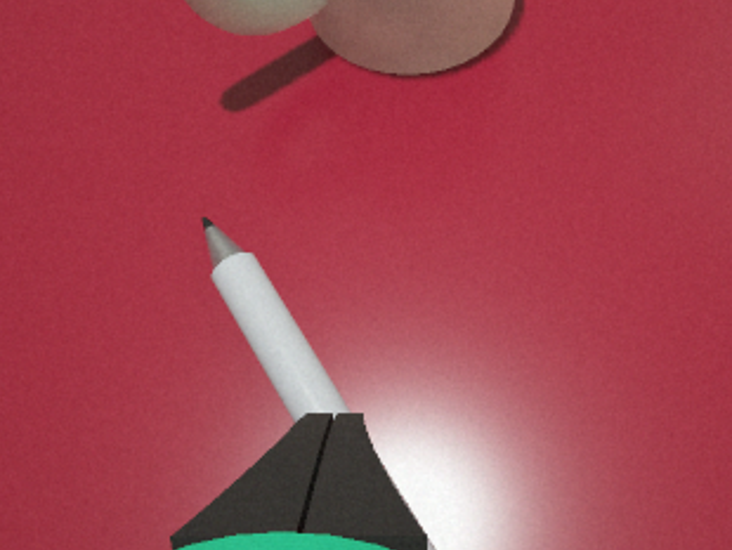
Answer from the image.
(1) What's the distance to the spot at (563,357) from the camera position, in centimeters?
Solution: 16.3
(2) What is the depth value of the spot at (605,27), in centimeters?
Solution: 20.4
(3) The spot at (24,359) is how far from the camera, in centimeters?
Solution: 17.3
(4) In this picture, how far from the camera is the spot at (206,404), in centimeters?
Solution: 16.5
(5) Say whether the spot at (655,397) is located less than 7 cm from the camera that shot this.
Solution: No.
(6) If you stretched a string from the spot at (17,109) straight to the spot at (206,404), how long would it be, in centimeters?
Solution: 11.2
